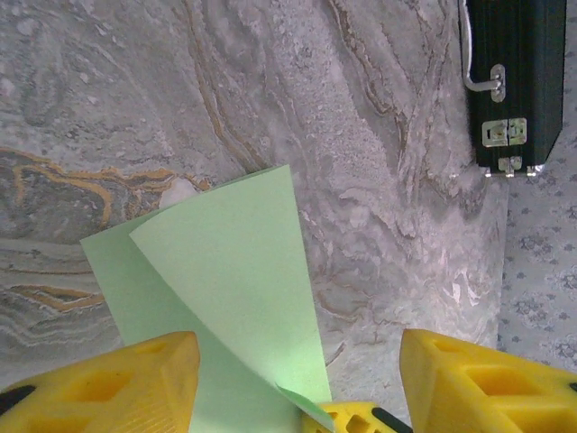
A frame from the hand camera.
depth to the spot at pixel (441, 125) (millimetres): 340
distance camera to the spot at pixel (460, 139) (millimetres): 382
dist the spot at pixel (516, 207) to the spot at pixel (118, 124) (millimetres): 666
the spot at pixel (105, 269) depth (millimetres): 122
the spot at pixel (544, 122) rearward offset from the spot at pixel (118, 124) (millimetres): 233
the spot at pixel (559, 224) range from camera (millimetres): 573
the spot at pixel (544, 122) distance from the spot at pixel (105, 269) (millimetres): 413
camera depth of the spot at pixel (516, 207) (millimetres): 612
